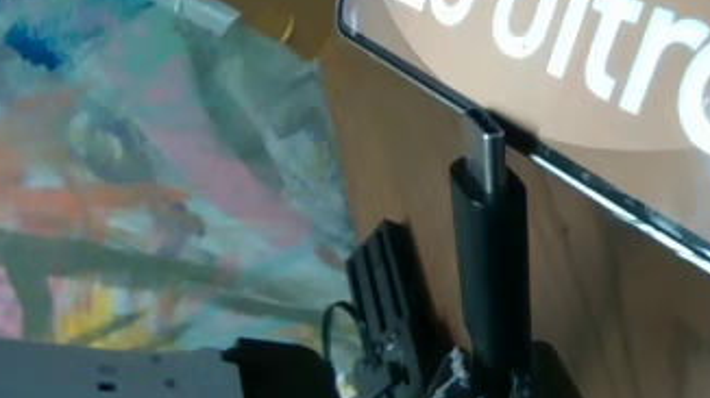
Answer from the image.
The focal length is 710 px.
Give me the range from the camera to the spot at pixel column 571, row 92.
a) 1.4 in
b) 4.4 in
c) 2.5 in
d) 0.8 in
c
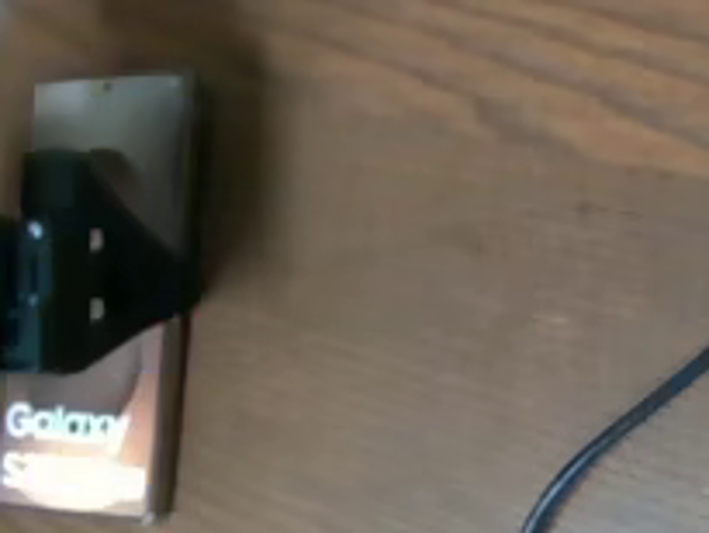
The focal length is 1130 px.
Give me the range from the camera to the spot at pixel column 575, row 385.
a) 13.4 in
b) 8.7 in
a
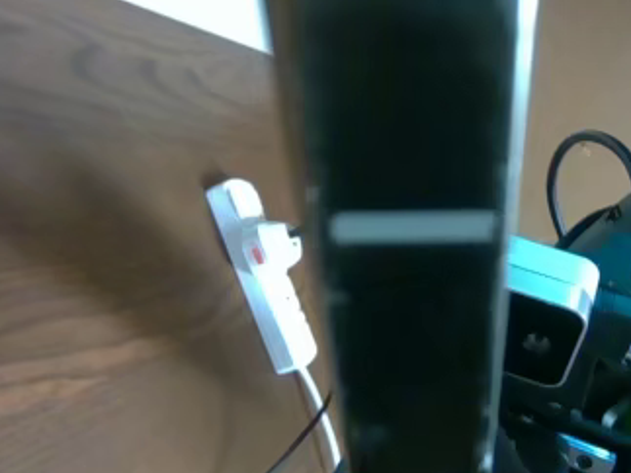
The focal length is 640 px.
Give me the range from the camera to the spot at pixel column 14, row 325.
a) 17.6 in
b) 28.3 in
a
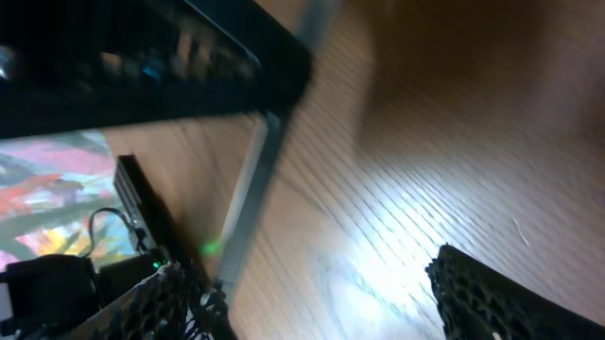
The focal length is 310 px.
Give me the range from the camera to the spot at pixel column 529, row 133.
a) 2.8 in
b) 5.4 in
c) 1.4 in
b
